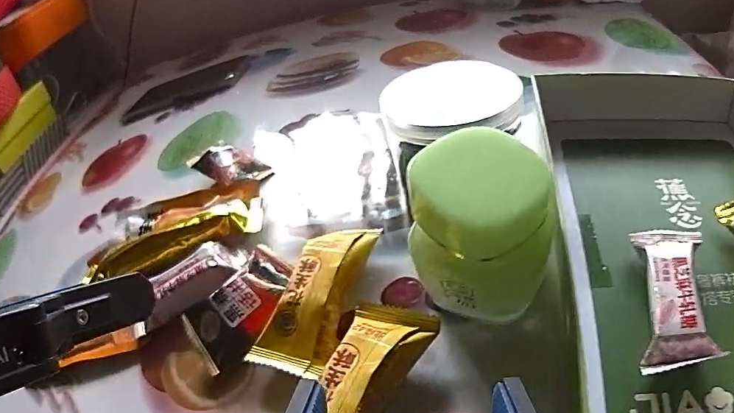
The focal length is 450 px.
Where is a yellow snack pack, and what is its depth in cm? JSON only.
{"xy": [384, 341], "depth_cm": 16.6}
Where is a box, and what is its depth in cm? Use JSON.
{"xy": [646, 152], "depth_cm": 23.7}
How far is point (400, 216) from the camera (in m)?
0.241
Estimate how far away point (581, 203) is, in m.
0.219
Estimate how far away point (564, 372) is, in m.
0.166
